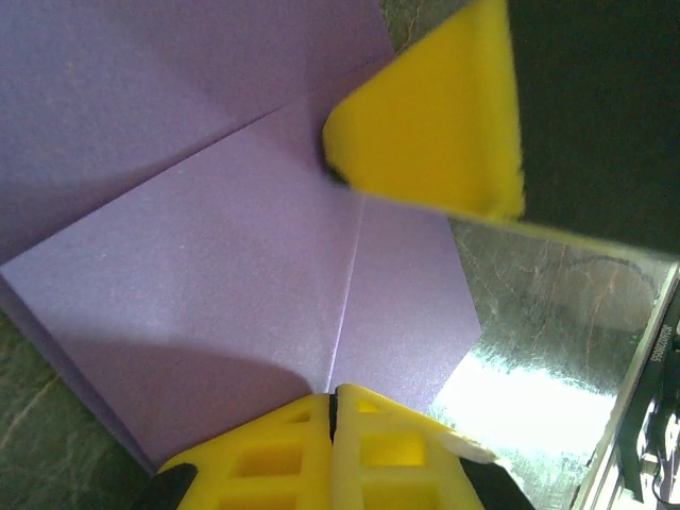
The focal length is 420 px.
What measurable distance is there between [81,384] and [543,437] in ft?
0.63

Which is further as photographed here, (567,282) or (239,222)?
(567,282)

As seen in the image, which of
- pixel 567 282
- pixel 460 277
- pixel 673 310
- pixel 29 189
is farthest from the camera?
pixel 673 310

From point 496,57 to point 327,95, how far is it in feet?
0.12

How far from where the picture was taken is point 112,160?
6.2cm

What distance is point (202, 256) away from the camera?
0.07 metres

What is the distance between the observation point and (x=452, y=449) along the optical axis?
0.06 meters

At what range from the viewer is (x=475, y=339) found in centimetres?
13.9

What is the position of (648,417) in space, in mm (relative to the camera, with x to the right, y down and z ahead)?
(222, 114, 292)

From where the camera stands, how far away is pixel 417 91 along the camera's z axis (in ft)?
0.23

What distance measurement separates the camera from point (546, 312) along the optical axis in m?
0.18

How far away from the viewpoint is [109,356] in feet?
0.21

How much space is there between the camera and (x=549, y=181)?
6.3cm

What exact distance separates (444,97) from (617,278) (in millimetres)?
238

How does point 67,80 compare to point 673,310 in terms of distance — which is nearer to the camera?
point 67,80

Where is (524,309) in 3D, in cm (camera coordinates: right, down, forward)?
(7.4, 2.1, 16.3)

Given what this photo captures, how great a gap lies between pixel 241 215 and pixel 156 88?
0.080 feet
